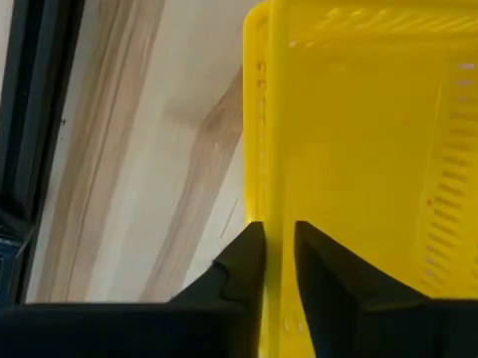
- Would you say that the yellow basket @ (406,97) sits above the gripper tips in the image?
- yes
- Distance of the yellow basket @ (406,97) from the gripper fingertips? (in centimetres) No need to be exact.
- 10 centimetres
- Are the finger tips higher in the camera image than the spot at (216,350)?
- yes
